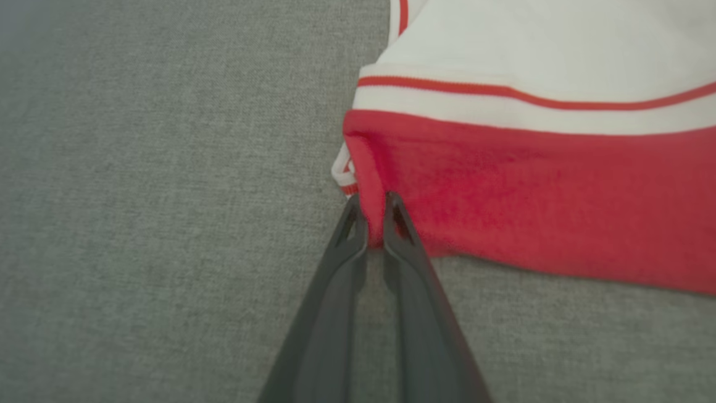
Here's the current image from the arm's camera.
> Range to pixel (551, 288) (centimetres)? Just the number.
8.9
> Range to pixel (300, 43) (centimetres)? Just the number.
13.1
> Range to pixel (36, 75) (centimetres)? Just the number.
15.6
